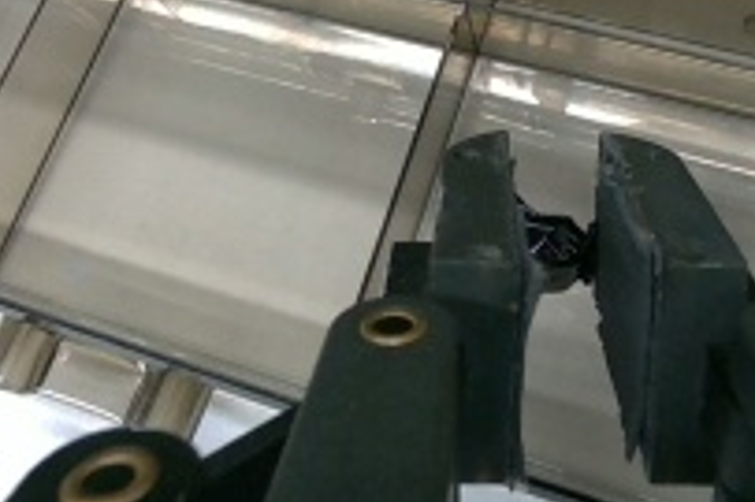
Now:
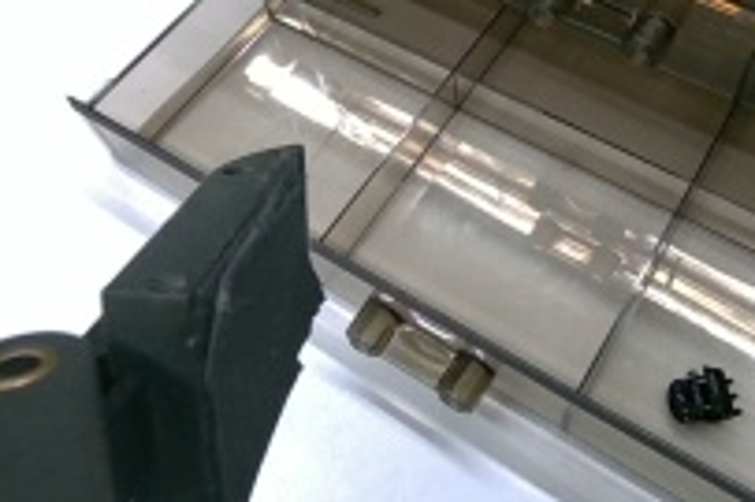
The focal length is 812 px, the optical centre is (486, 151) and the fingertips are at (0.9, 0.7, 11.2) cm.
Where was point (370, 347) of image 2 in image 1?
[19, 385]
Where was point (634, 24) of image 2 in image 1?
out of view
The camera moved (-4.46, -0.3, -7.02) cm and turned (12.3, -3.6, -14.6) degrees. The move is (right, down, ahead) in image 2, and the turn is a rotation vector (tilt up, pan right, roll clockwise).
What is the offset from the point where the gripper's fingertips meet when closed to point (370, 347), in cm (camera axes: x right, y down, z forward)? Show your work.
Same point in image 1: (19, 385)
Lens distortion: small
With the camera's turn undone = (19, 385) rotated by (-12.3, 3.6, 14.6) degrees = (-13, 445)
Disparity in x = -13 - 370 = -383 px
Pixels from centre = -13 - 486 = -499 px
Depth = (focal length * move right - pixels from centre * move ahead) / disparity = (812 * (-4.46) - (-499) * (-7.02)) / (-383) = (-3621.52 - 3502.98) / (-383) = -7124.5 / (-383) = 18.6 cm
Right of the camera = (x - centre x) * depth / focal length = (370 - 486) * 18.6 / 812 = -2.7 cm
Down from the camera = (y - centre y) * depth / focal length = (347 - 151) * 18.6 / 812 = 4.5 cm
Offset = (right, down, depth) - fingertips = (-2.7, 4.5, 18.6) - (0.9, 0.7, 11.2) = (-3.6, 3.8, 7.4) cm
Would closing now pinch that exact spot? no
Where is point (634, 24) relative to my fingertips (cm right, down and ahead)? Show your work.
Same point in image 1: out of view, so can't triangulate
Estimated depth: about 18.7 cm
Right of the camera = (x - centre x) * depth / focal length = (634 - 486) * 18.7 / 812 = 3.4 cm
Down from the camera = (y - centre y) * depth / focal length = (24 - 151) * 18.7 / 812 = -2.9 cm
Offset = (right, down, depth) - fingertips = (3.4, -2.9, 18.7) - (0.9, 0.7, 11.2) = (2.5, -3.6, 7.5) cm
Would closing now pinch that exact spot? no
